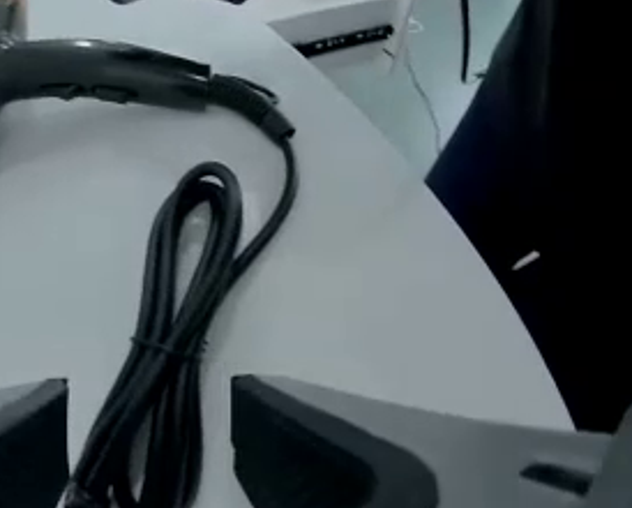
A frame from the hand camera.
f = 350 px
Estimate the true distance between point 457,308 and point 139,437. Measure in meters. approx. 0.142 m
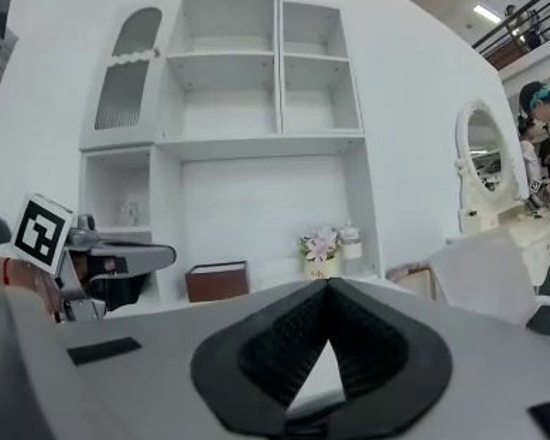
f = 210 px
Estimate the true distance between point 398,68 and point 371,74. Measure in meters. approx. 0.223 m
